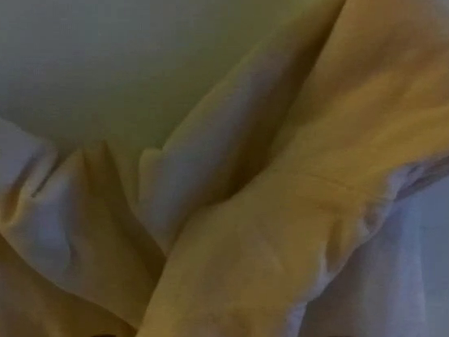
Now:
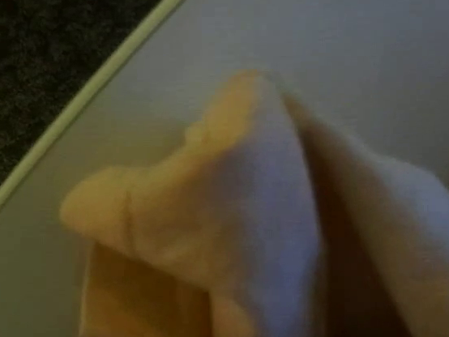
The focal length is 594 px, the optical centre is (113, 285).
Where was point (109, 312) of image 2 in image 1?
out of view
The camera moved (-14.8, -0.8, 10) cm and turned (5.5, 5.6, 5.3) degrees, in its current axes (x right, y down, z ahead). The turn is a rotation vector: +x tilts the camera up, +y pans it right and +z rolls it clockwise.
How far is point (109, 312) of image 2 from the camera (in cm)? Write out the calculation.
Match in image 1: out of view, so can't triangulate
Depth ≈ 14.3 cm
